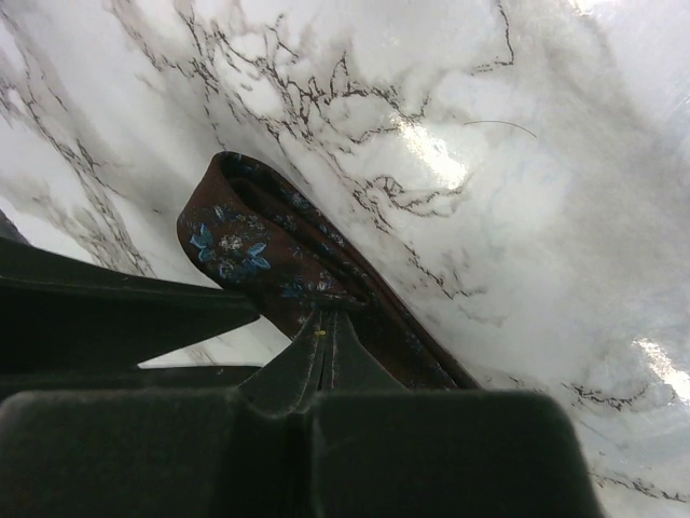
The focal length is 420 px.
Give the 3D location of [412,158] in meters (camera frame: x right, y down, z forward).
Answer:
(0.019, -0.031, 0.126)

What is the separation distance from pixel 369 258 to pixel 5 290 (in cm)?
10.3

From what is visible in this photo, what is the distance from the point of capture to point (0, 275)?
0.107 meters

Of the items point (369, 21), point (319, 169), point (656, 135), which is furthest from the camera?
point (319, 169)

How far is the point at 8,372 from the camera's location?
0.431ft

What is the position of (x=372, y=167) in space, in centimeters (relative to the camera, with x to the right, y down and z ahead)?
(0.8, -2.9, 13.3)

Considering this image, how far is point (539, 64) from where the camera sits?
10.2cm

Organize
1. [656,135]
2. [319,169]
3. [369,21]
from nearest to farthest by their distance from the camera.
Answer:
[656,135] < [369,21] < [319,169]

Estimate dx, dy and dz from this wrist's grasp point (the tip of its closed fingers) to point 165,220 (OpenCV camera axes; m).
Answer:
(-0.077, -0.038, 0.042)

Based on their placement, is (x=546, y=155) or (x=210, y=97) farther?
(x=210, y=97)

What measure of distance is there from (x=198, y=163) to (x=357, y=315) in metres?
0.088

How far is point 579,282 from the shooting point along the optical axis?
0.116 m

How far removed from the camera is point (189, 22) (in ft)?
0.476

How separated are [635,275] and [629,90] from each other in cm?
4.6

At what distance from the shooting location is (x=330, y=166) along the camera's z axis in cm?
14.0

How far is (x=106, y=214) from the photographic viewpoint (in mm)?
212

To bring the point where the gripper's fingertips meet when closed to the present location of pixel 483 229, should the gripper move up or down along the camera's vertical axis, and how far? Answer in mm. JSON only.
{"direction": "up", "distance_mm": 29}

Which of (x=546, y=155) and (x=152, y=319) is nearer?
(x=546, y=155)

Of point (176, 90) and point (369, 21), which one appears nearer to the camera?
point (369, 21)

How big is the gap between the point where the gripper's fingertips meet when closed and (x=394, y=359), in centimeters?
2.8

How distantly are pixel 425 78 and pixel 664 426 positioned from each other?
0.120 meters

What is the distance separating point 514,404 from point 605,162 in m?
0.093

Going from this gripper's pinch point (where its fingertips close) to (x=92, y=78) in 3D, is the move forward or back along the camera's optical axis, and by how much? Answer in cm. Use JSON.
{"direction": "forward", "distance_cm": 3.0}

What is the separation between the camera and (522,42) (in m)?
0.102

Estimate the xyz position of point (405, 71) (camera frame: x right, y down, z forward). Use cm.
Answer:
(1.6, -5.3, 11.7)

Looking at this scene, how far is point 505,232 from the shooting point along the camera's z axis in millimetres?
121

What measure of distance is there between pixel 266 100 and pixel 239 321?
0.075 m
